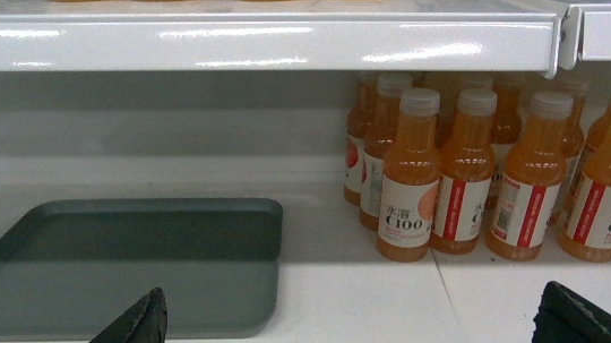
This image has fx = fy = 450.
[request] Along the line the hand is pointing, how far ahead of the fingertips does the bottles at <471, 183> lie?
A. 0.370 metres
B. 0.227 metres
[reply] A
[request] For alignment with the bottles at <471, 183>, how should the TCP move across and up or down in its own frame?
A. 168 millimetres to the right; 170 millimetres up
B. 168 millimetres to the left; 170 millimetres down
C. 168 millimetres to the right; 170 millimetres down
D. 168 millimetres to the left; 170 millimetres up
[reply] C
